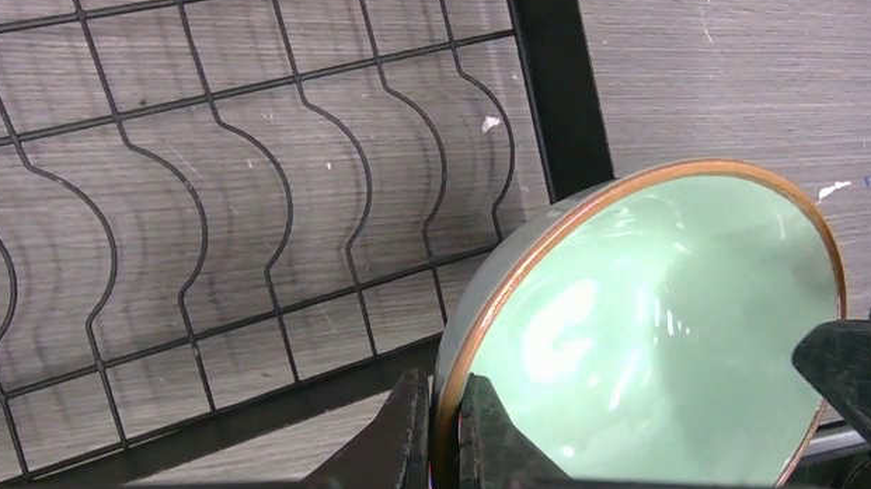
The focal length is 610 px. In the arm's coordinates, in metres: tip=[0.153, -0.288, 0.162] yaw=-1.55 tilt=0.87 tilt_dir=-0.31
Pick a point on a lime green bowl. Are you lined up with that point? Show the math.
Lime green bowl: at (638, 308)
Spot straight below the gripper: (334, 338)
Offset right in the picture ≈ 0.058 m
Offset up in the picture ≈ 0.020 m
Picture right, in the arm's axes = (cos(yaw), sin(yaw)) = (cos(-1.55), sin(-1.55)) = (0.021, -1.000)
Picture up, in the arm's axes = (-sin(yaw), cos(yaw)) = (1.000, 0.021)
Move = offset right · picture right + offset up · picture up = 0.058 · (0.021, -1.000) + 0.020 · (1.000, 0.021) = (0.021, -0.058) m
Target = tip + move = (0.153, -0.288) + (0.021, -0.058) = (0.174, -0.346) m
Distance to move = √(0.021² + (-0.058)²) = 0.062 m
Lined up (within 0.02 m)? 0.062 ≥ 0.02, so no
